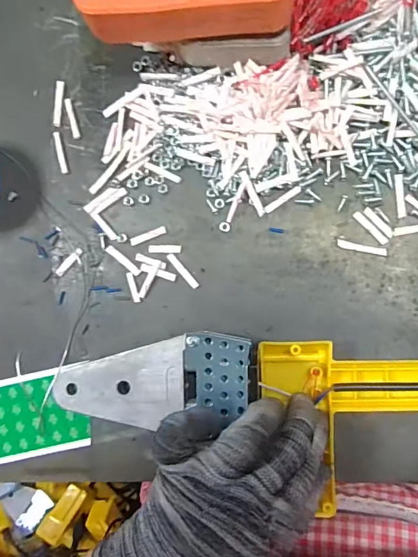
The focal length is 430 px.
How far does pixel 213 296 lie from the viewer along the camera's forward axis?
0.318 m

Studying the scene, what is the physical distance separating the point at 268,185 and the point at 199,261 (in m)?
0.074

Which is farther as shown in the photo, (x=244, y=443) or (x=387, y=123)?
(x=387, y=123)

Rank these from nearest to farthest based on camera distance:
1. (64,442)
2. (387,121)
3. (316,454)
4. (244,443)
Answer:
(244,443)
(316,454)
(387,121)
(64,442)

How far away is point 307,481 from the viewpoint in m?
0.246

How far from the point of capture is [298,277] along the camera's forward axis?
308 mm

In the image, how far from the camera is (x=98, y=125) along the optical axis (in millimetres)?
344

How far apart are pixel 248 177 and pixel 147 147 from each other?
0.265 feet

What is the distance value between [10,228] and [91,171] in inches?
3.05

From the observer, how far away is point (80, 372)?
30.7 cm

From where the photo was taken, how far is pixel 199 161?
322 mm

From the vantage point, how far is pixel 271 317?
12.19 inches

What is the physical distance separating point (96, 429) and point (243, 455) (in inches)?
6.08

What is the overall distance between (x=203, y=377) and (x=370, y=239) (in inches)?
5.94

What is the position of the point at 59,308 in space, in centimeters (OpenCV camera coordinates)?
(-11.0, 2.4, 34.2)

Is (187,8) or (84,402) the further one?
(84,402)

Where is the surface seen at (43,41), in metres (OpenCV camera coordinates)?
(-0.124, -0.182, 0.361)

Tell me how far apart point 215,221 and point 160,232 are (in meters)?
0.042

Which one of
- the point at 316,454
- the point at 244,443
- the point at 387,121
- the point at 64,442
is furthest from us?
the point at 64,442

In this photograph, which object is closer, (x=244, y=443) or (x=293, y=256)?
(x=244, y=443)

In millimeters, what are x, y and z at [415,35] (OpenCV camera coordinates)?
(140, -165, 285)

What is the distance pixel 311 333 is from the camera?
0.998 ft

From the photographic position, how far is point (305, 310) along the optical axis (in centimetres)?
30.6
